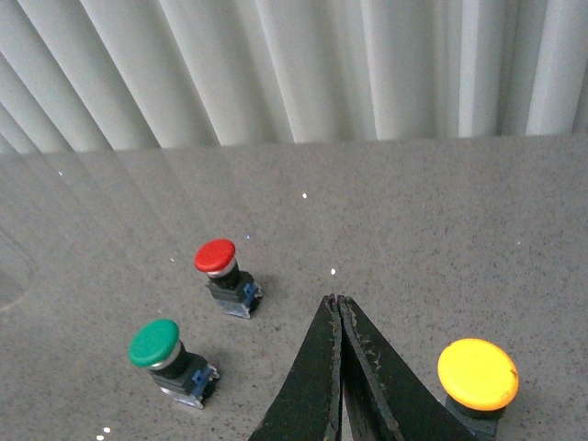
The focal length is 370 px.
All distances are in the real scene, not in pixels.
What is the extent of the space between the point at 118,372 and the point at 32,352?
5.01 inches

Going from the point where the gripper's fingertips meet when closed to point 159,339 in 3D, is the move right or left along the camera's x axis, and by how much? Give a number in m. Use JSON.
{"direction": "left", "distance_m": 0.103}

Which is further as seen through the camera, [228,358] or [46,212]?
[46,212]

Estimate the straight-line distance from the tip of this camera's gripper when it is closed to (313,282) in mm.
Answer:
268

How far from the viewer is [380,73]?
491mm

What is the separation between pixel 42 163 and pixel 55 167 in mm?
70

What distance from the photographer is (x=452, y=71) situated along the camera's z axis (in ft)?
1.580

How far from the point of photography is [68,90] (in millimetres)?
712

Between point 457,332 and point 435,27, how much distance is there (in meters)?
0.382

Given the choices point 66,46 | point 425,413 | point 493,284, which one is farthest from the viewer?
point 66,46

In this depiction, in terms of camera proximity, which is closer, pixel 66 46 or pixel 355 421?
pixel 355 421

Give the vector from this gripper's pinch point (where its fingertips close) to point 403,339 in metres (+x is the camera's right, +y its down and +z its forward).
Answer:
(0.081, 0.071, 0.196)

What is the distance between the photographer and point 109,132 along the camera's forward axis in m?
0.739

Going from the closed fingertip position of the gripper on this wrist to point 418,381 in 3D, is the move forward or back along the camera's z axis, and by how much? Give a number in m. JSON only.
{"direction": "back", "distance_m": 0.033}

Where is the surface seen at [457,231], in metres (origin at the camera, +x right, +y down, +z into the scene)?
(0.165, 0.006, 0.370)

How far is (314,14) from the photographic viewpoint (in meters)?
0.489

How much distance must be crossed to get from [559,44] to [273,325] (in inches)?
17.07

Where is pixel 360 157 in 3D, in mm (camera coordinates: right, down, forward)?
(93, -95, 515)

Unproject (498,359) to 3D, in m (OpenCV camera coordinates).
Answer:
(0.107, 0.071, 0.190)

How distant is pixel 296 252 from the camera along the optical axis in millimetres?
405

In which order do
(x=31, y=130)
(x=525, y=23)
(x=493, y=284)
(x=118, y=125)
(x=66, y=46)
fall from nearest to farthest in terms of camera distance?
(x=493, y=284), (x=525, y=23), (x=66, y=46), (x=118, y=125), (x=31, y=130)

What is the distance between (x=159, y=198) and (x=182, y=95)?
19.8cm

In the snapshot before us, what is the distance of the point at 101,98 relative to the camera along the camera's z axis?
689 millimetres

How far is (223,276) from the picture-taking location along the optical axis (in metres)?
0.314

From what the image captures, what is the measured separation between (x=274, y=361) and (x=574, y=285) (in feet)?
0.834

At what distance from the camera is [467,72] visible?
1.492 ft
